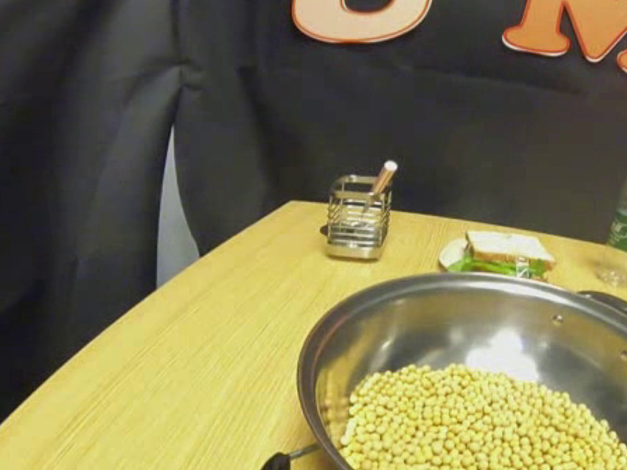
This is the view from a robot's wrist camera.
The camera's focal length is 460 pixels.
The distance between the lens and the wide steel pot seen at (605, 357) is 273 millimeters.
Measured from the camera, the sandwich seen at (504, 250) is 504 millimeters away.
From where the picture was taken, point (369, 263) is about 558 millimeters away.
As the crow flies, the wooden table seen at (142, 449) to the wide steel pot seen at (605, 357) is 351 millimeters.
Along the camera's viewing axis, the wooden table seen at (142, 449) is 260 millimeters out.
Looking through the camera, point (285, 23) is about 840 millimeters away.
